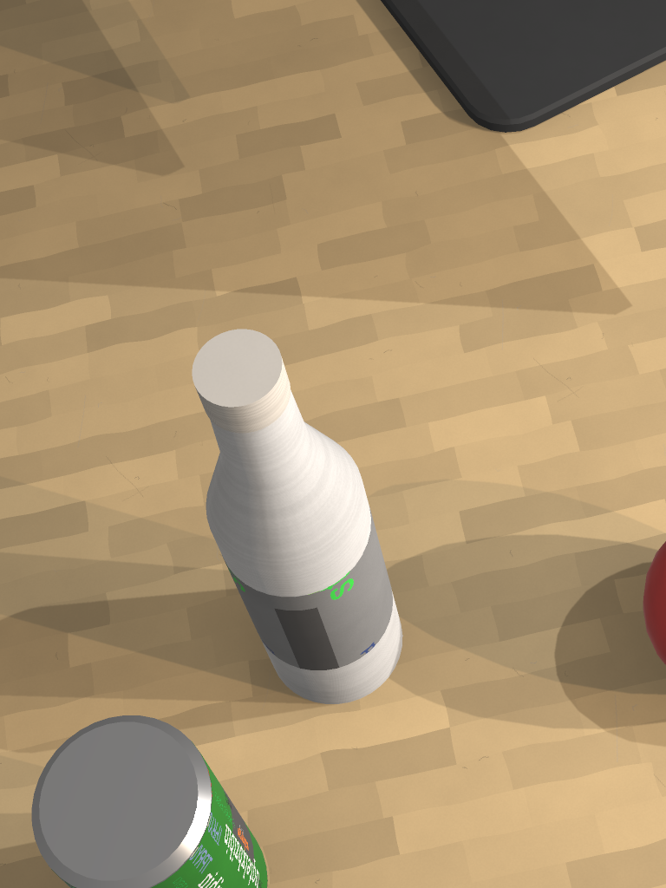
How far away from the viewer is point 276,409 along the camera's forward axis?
547 millimetres

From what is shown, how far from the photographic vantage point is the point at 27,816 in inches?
28.42

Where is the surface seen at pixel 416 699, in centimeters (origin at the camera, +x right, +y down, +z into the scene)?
(3.6, 11.1, 72.3)

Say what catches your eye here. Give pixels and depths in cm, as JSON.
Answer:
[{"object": "bottle", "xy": [295, 528], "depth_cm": 59.5}]

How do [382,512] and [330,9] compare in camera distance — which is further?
[330,9]

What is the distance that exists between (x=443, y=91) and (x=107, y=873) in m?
0.479

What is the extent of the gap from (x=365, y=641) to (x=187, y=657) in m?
0.103

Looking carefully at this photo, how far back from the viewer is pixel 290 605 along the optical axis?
63.5 centimetres

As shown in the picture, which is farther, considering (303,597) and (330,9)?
(330,9)

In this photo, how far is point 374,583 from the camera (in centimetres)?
65.9

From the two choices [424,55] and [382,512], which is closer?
[382,512]

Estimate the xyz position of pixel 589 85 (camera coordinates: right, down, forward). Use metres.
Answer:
(0.133, -0.186, 0.864)

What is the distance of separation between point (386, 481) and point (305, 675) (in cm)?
11.7

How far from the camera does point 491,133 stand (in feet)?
2.855

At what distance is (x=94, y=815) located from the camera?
589mm

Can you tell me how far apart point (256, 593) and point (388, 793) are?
0.413 feet

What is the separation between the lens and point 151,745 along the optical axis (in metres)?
0.599

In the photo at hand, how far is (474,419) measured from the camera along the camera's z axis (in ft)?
2.583
